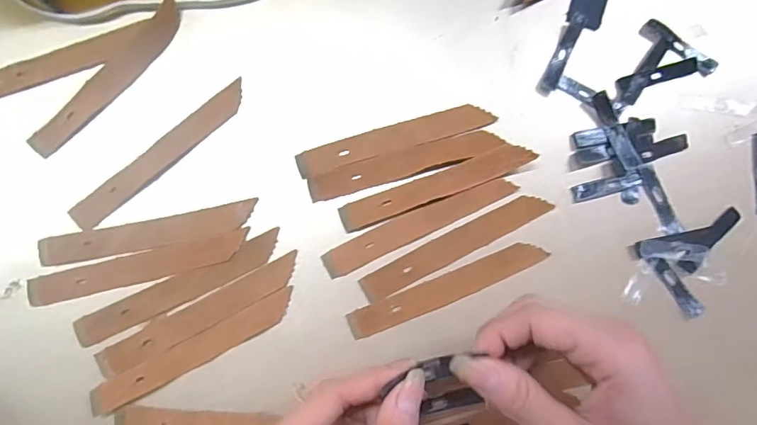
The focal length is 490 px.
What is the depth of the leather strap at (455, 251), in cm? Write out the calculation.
Edge pixels: (364, 293), (545, 200)
Physical size ≈ 12.4 cm
Size in pixels = √((545 − 364)² + (293 − 200)²) = 203 px
Depth = focal length × physical size / size in pixels = 490 × 12.4 / 203 = 29.9 cm
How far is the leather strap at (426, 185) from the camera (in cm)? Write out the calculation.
Edge pixels: (341, 222), (531, 151)
Physical size ≈ 12.3 cm
Size in pixels = √((531 − 341)² + (222 − 151)²) = 203 px
Depth = focal length × physical size / size in pixels = 490 × 12.3 / 203 = 29.7 cm
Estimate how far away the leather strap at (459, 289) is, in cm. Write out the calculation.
Edge pixels: (350, 329), (543, 249)
Physical size ≈ 12.6 cm
Size in pixels = √((543 − 350)² + (329 − 249)²) = 209 px
Depth = focal length × physical size / size in pixels = 490 × 12.6 / 209 = 29.5 cm
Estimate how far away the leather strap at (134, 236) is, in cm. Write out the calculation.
Edge pixels: (38, 255), (250, 214)
Physical size ≈ 12.7 cm
Size in pixels = √((250 − 38)² + (255 − 214)²) = 216 px
Depth = focal length × physical size / size in pixels = 490 × 12.7 / 216 = 28.8 cm
